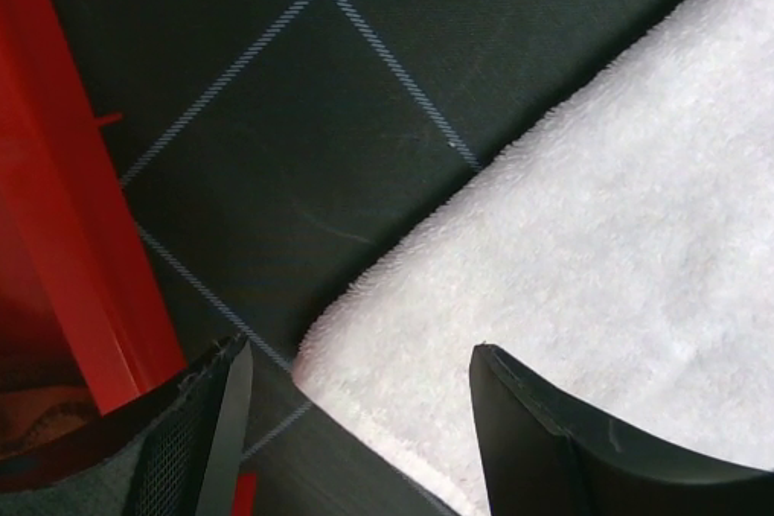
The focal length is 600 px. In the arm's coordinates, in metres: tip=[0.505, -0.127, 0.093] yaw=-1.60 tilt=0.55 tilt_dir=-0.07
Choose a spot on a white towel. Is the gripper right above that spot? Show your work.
White towel: at (657, 248)
Where the gripper would land: (355, 260)
Error right in the image ≈ 0.107 m
Error up in the image ≈ 0.008 m
Image right, in the arm's axes = (cos(yaw), sin(yaw)) = (cos(-1.60), sin(-1.60)) = (-0.029, -1.000)
Image up, in the arm's axes = (-sin(yaw), cos(yaw)) = (1.000, -0.029)
Move = error right × image right + error up × image up = 0.107 × (-0.029, -1.000) + 0.008 × (1.000, -0.029) = (0.005, -0.107) m
Goal = tip + move = (0.505, -0.127) + (0.005, -0.107) = (0.510, -0.234) m
Distance to move = √(0.005² + (-0.107)²) = 0.107 m
Lined up (within 0.02 m)? 0.107 ≥ 0.02, so no
